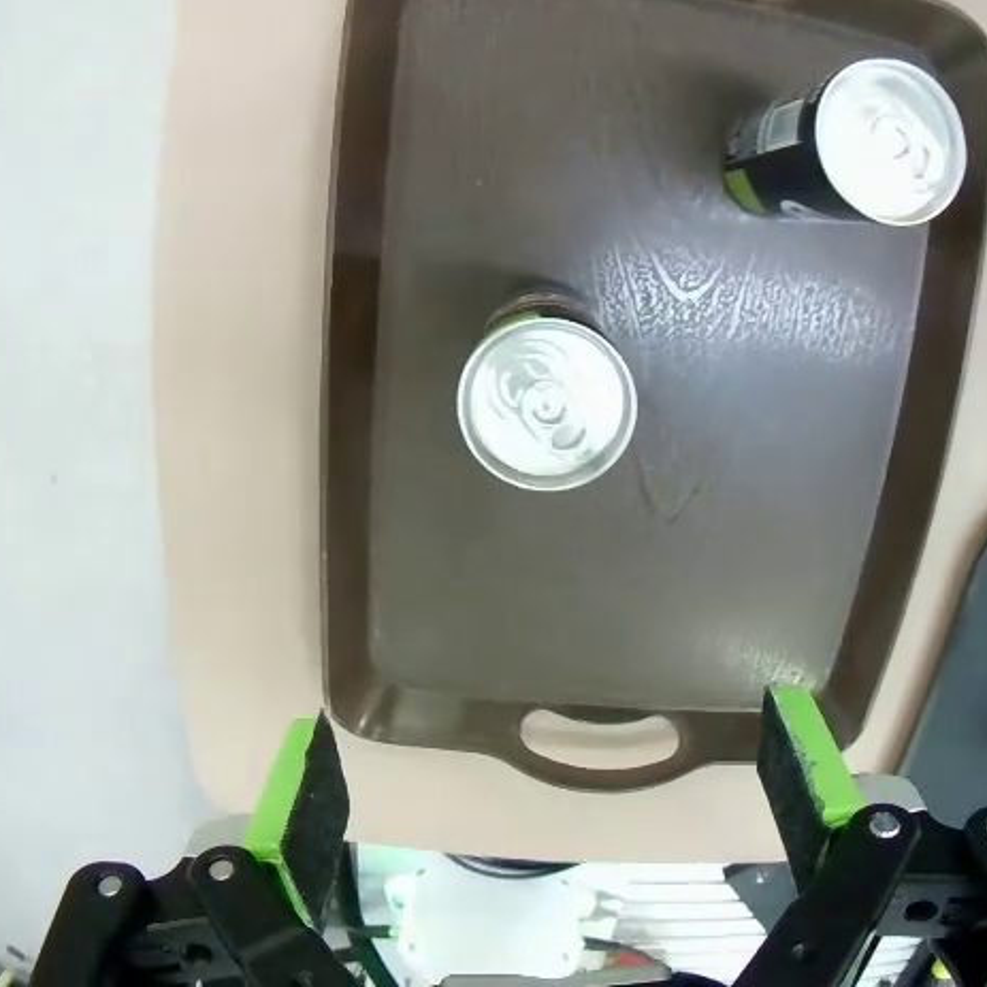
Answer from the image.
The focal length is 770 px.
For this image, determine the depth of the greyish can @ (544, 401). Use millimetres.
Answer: 225 mm.
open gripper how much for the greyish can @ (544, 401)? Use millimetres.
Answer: 53 mm.
